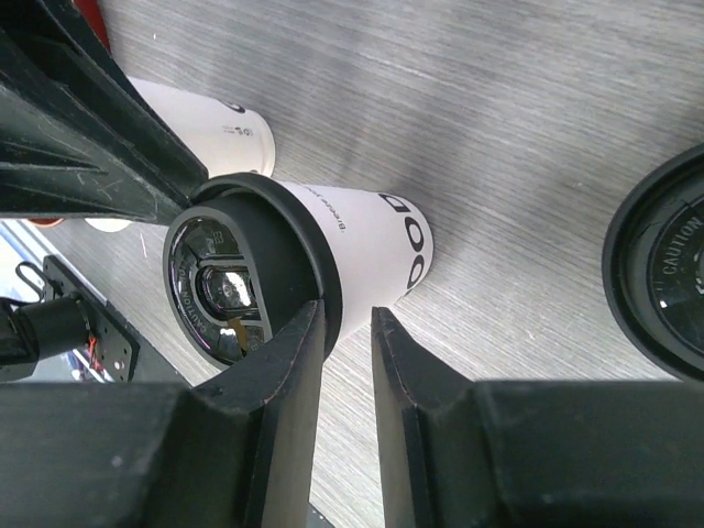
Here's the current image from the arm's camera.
please estimate depth for the surface at column 589, row 147
Measure in millimeters. Tell me briefly.
The surface at column 589, row 147 appears at a camera distance of 198 mm.
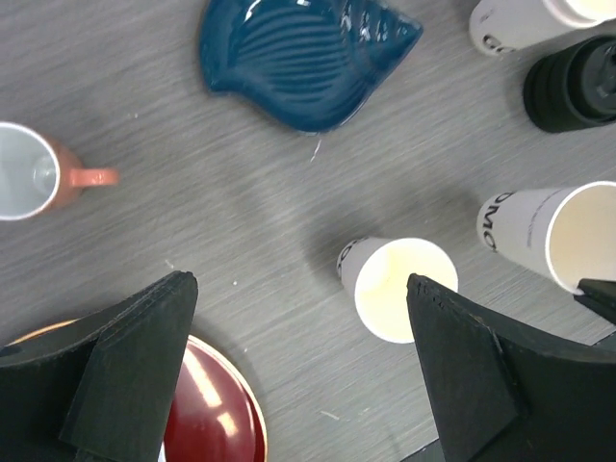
please estimate depth for the surface at column 10, row 131
Measure in millimeters. Tell me briefly.
The surface at column 10, row 131 appears at a camera distance of 259 mm.
